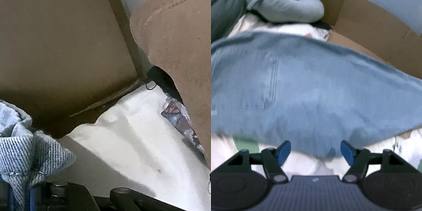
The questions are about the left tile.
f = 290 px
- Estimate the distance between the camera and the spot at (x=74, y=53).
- 8.9 inches
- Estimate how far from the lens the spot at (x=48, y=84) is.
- 9.7 inches
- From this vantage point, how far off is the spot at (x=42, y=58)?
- 8.7 inches
